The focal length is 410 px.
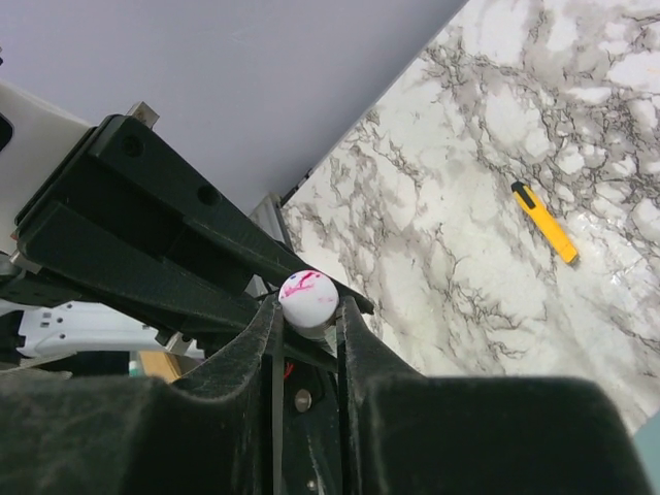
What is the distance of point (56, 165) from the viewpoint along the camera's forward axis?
0.509 ft

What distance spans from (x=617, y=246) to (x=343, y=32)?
0.45 meters

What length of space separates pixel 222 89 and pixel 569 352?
0.54m

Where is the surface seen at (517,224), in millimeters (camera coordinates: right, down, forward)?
(189, -27, 413)

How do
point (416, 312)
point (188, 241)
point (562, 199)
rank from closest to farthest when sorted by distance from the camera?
point (188, 241)
point (562, 199)
point (416, 312)

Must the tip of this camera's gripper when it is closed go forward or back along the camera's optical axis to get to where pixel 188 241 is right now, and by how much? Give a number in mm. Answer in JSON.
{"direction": "forward", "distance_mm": 31}

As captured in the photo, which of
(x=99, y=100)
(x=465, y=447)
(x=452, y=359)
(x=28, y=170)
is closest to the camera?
(x=465, y=447)

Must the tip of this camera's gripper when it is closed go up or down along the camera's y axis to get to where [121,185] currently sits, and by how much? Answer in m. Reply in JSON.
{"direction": "up", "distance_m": 0.045}

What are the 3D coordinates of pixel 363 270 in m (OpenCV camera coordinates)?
(0.041, 0.027, 0.544)

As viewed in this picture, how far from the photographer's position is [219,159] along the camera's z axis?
66.9 centimetres

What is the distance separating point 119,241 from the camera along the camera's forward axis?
0.487 ft

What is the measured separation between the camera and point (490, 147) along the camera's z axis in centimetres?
45.9

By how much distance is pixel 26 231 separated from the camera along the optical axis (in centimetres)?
14.1

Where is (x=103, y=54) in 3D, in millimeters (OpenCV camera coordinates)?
(-288, -246, 501)

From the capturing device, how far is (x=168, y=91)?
559 millimetres

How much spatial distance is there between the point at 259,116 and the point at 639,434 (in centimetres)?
59.2

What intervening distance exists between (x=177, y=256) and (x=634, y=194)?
0.37 metres

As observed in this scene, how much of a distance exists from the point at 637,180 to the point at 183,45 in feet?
1.75

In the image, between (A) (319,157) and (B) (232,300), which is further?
(A) (319,157)

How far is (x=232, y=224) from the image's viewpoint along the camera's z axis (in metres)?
0.16

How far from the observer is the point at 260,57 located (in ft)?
1.85

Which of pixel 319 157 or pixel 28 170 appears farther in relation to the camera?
pixel 319 157

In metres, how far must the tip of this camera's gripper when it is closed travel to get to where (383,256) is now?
0.39

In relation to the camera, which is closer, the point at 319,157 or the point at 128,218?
the point at 128,218

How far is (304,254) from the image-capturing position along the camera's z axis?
0.64m

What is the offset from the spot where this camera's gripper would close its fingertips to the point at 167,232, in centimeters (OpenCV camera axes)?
(-6.6, -2.7, 2.5)

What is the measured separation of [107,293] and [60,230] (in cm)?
3.1
